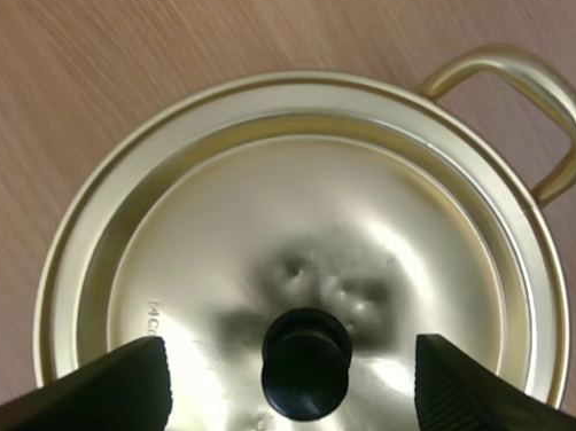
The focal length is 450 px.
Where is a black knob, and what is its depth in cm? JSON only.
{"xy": [305, 361], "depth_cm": 11.6}
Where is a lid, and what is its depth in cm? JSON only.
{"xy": [310, 218], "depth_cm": 14.8}
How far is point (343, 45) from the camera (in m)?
0.204
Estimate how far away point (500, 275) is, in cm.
14.8
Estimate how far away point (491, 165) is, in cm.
14.0
